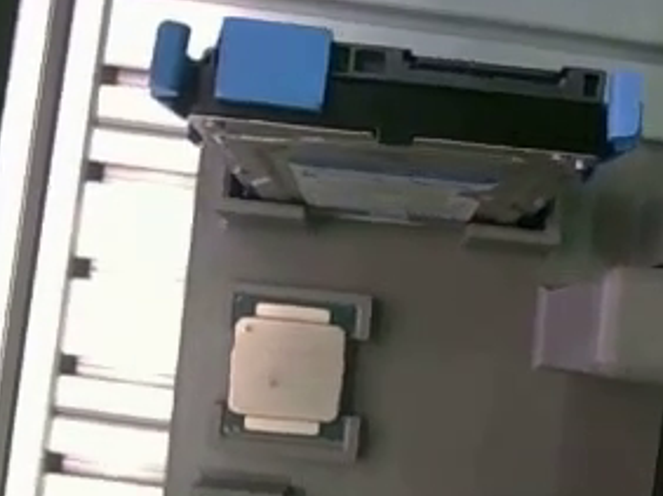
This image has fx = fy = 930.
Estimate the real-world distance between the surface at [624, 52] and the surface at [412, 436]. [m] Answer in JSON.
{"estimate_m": 0.182}
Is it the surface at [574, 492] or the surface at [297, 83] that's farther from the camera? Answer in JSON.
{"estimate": "surface at [574, 492]"}
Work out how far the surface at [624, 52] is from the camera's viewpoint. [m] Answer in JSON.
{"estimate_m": 0.385}
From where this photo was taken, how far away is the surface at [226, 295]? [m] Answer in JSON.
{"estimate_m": 0.364}
